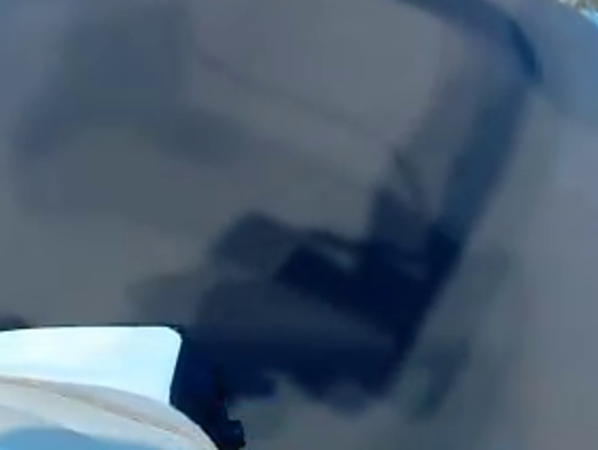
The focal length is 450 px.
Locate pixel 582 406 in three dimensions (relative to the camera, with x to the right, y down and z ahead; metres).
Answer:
(0.323, 0.178, 0.399)

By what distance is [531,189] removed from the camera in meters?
0.440

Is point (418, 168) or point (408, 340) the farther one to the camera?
point (418, 168)

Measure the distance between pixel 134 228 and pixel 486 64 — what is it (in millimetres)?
418

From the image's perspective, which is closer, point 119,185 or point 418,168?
point 119,185

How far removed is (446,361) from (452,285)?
7.0 centimetres

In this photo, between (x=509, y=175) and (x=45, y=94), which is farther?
(x=509, y=175)

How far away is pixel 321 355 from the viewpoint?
363 millimetres

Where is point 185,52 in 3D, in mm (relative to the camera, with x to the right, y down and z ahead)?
(-104, -173, 406)

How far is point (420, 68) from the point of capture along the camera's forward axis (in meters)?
0.448

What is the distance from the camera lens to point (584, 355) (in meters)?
0.412

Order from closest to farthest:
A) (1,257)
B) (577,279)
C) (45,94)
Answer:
(1,257)
(45,94)
(577,279)

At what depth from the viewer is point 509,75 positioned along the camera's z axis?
0.474 meters

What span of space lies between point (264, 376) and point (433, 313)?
163 millimetres

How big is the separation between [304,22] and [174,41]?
0.427ft

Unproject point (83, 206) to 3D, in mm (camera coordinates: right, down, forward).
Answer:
(-184, -23, 358)

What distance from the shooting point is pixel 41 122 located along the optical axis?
369 millimetres

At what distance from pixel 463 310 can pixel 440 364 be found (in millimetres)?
55

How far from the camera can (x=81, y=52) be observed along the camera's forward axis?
39.1 cm

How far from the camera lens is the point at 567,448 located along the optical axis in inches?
15.17

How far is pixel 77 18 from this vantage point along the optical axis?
400 millimetres

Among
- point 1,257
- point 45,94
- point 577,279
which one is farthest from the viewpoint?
point 577,279

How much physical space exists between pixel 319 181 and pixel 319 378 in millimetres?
171
